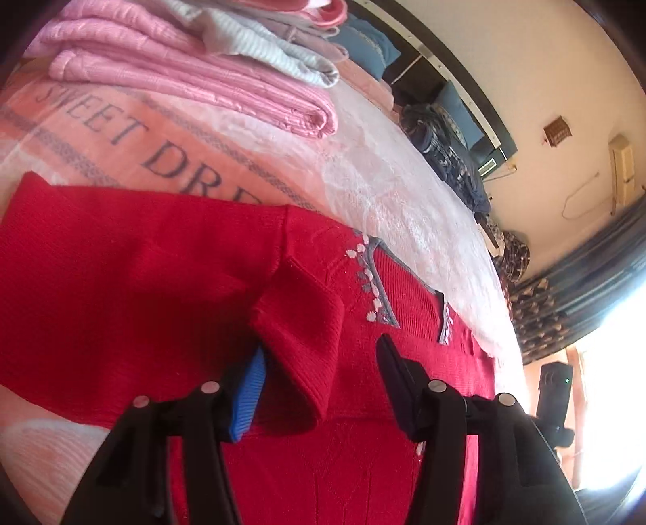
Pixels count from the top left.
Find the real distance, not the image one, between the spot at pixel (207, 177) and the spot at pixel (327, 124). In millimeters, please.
207mm.
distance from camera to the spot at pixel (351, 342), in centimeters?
19.3cm.
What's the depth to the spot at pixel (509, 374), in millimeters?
514mm.
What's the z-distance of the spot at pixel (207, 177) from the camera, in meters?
0.179m.
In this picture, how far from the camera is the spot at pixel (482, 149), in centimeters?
129.4cm.
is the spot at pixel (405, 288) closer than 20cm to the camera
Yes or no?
No.
